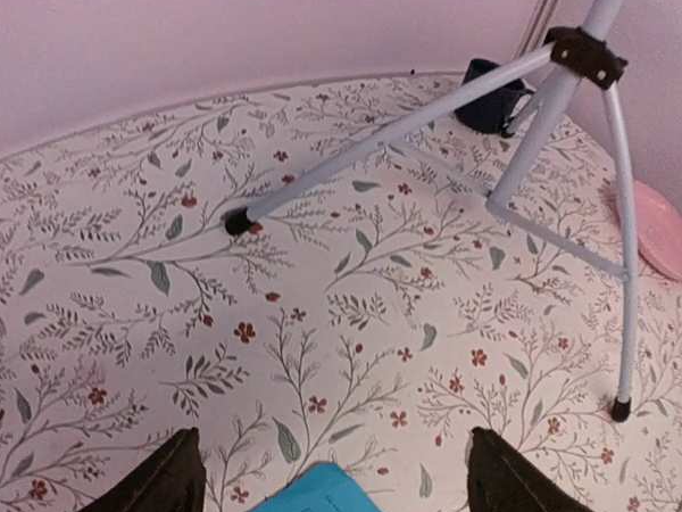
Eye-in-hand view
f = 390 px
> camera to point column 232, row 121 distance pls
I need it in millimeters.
445
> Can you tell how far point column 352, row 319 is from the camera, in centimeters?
31.8
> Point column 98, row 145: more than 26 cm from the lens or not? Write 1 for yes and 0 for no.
1
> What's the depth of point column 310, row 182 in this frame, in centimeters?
30.5
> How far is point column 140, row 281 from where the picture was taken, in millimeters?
300
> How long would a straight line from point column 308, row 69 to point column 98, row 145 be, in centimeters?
31.9
